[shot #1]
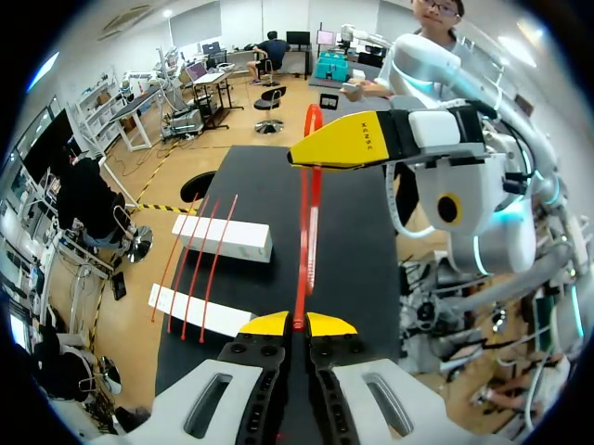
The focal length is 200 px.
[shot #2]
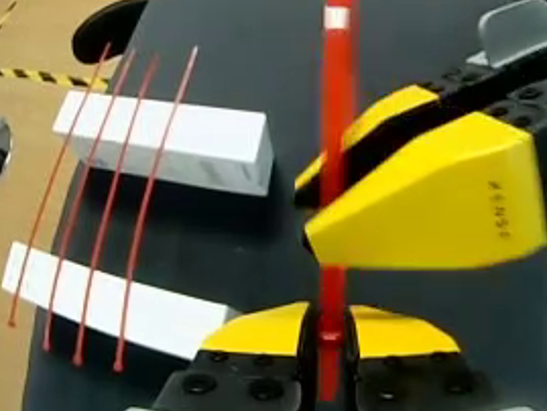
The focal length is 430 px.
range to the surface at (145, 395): 49.7 cm.
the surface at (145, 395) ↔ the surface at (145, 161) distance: 30.2 cm.
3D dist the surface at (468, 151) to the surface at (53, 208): 162.9 cm.
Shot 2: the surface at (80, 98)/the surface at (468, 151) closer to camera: The surface at (468, 151).
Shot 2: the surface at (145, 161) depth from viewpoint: 54.5 cm.
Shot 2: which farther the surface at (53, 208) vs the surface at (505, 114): The surface at (53, 208).
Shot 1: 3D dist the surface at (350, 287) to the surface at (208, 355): 44.3 cm.
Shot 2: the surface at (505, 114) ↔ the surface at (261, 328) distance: 7.2 cm.
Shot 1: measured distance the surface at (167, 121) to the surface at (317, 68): 244.6 cm.
